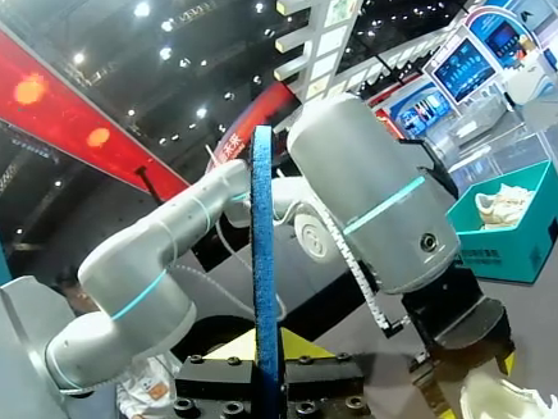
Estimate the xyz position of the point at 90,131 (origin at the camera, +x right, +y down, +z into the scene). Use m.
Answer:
(-3.951, -1.753, 4.588)

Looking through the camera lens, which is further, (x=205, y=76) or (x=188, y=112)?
(x=188, y=112)

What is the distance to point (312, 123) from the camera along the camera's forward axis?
230mm

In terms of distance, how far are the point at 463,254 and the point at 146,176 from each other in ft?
23.58

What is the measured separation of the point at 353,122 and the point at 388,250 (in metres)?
0.11

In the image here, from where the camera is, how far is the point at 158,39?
4194mm

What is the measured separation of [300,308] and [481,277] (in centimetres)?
225.9

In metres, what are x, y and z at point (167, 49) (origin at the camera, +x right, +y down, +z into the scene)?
(-2.221, -3.321, 4.520)

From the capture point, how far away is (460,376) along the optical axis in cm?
16.1

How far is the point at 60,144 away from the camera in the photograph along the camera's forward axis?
418.3cm

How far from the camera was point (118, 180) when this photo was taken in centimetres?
619.3

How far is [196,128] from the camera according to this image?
6.70 meters

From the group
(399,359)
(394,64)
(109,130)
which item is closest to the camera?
(399,359)

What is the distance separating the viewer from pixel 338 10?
18.442ft

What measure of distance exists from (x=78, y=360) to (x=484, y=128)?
6663 mm

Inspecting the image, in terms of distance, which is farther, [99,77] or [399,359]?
[99,77]

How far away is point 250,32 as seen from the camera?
532.8 cm
